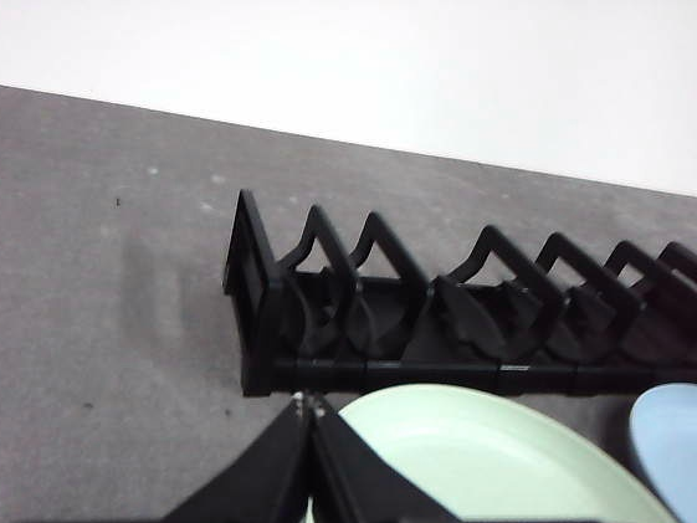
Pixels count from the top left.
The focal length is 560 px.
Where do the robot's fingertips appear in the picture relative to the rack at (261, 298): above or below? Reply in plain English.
In the picture, the robot's fingertips are below the rack at (261, 298).

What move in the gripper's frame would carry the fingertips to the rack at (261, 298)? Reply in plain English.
The hand-frame displacement from the fingertips to the rack at (261, 298) is 2.6 cm to the left, 3.4 cm down and 17.5 cm forward.

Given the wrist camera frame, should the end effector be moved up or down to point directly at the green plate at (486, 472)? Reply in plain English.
Down, in the camera frame.

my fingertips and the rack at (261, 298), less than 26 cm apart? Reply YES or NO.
YES

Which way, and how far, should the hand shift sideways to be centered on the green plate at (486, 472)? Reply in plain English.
9.9 cm to the right, more or less.

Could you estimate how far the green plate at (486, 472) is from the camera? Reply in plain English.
The green plate at (486, 472) sits about 31.8 cm away.

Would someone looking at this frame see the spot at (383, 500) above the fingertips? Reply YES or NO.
NO.

